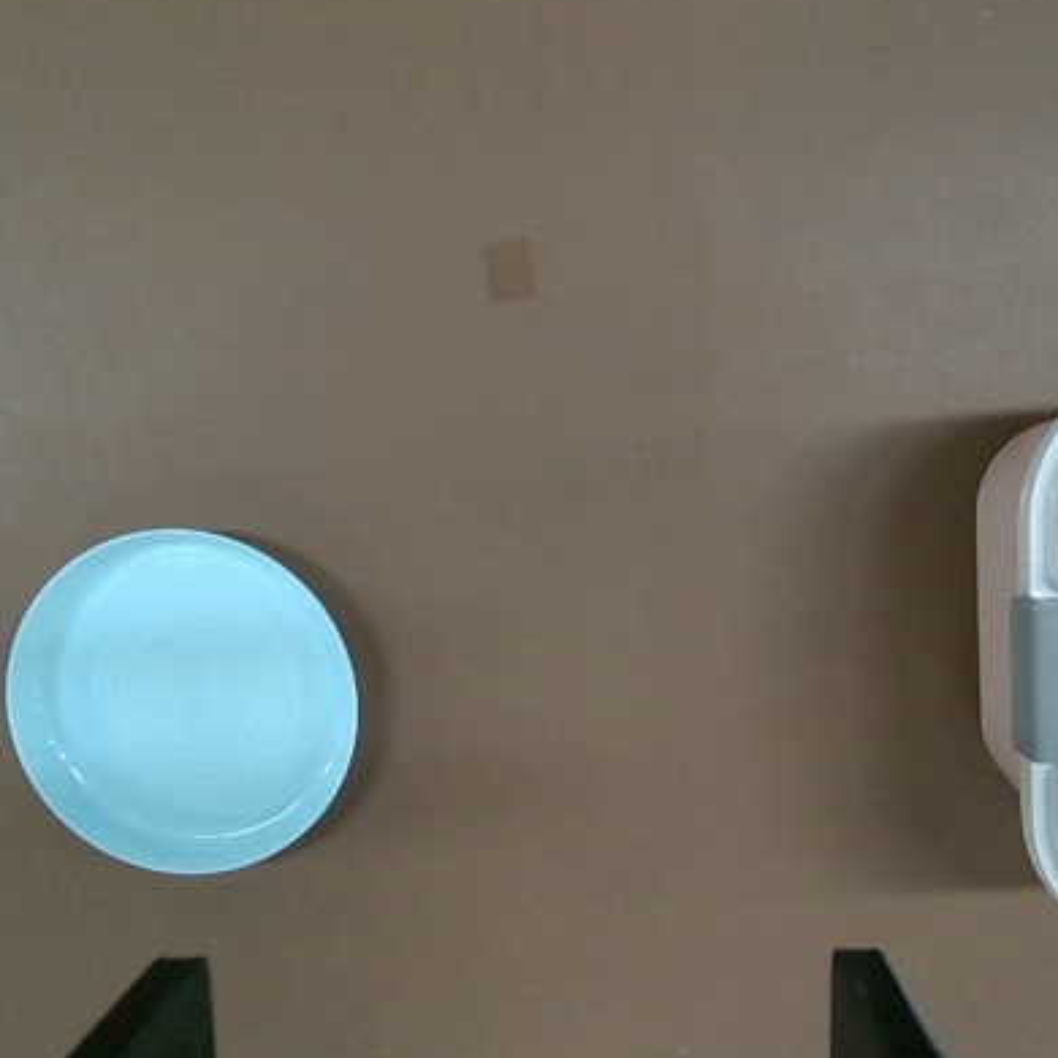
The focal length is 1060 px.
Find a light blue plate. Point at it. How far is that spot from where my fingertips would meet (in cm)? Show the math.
Where the fingertips would meet: pixel (528, 975), depth ≈ 16.4 cm
Light blue plate: pixel (180, 674), depth ≈ 56.3 cm
Forward = object depth − fingertip depth = 56.3 − 16.4 = 39.9 cm
Right of the fingertips ≈ -21.2 cm
Down from the fingertips ≈ -1.1 cm
Straight-line distance = √(forward² + right² + down²) = √(39.9² + (-21.2)² + (-1.1)²) = 45.2 cm
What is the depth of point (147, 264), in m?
0.536
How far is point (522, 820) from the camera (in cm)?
57.1
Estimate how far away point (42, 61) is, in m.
0.524
